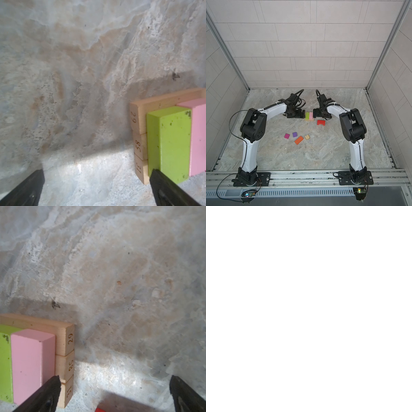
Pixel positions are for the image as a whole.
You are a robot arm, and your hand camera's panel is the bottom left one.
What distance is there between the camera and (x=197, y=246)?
77mm

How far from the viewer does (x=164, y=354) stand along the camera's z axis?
9.0 centimetres

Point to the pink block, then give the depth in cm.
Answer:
[30,363], 9.6 cm

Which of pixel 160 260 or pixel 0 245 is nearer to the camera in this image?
pixel 160 260

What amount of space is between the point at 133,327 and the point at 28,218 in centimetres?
13.0

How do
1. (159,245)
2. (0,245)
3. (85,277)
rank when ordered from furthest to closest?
(0,245)
(85,277)
(159,245)

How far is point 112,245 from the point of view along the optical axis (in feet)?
0.312

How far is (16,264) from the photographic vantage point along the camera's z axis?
12.6cm

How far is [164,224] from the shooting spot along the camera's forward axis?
0.271 feet

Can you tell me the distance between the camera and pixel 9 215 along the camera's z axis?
0.399 feet

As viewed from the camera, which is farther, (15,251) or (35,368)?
(15,251)

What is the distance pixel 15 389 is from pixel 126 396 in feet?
0.321

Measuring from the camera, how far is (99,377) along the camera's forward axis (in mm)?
110

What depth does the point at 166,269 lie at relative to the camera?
85 millimetres

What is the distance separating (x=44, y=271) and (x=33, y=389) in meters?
0.097

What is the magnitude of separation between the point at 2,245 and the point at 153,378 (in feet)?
0.609

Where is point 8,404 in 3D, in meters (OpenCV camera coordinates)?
(-0.120, 0.114, 0.154)

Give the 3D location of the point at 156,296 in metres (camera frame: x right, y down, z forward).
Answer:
(0.042, -0.009, 0.088)
